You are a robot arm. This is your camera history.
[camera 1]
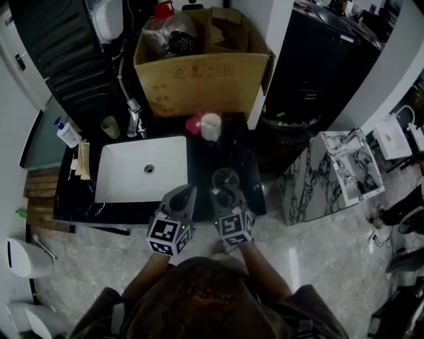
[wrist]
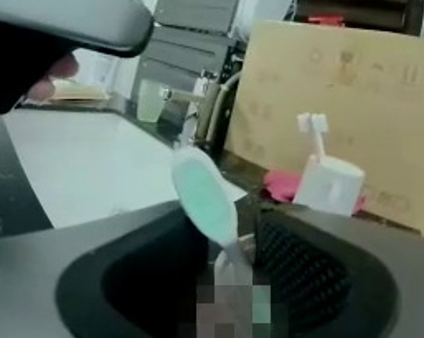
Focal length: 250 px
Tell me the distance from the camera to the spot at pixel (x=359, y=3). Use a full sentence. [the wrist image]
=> The range from the camera to the spot at pixel (x=359, y=3) is 1520 mm.
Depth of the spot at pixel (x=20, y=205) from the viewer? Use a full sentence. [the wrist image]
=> The distance between the lens and the spot at pixel (x=20, y=205) is 233 mm.
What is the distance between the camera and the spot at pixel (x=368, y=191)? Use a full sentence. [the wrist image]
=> The camera depth at the spot at pixel (x=368, y=191) is 440 mm.
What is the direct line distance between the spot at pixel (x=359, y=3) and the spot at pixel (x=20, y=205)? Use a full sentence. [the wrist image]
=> As the crow flies, the spot at pixel (x=359, y=3) to the spot at pixel (x=20, y=205) is 2328 mm.
